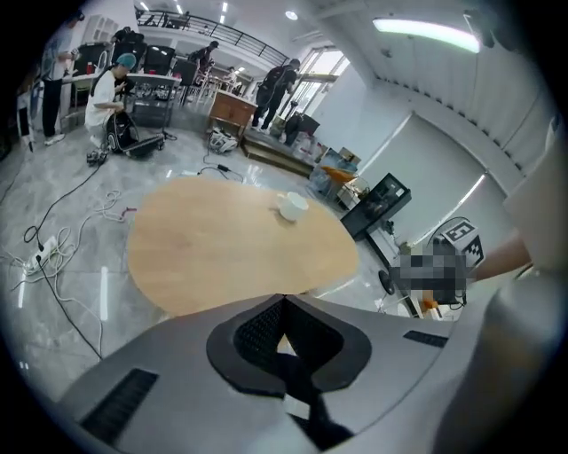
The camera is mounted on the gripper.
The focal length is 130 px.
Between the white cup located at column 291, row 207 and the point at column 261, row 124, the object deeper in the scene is the point at column 261, row 124.
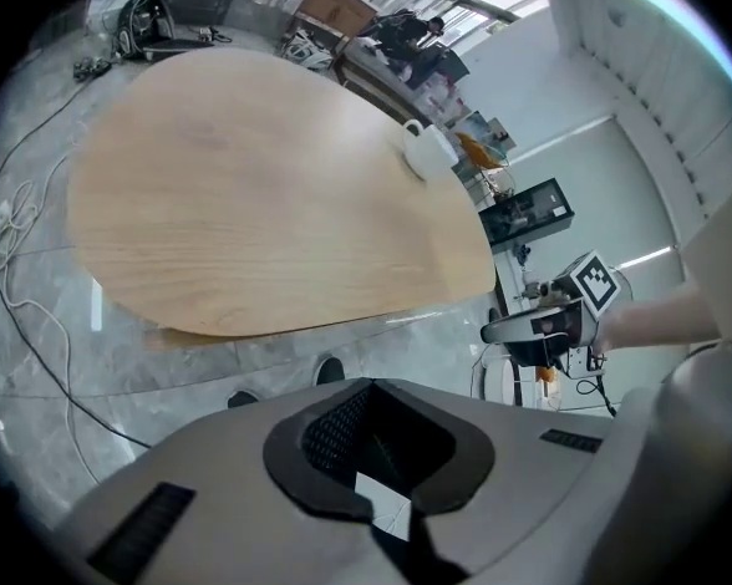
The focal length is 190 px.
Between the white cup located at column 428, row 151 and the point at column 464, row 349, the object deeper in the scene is the point at column 464, row 349.
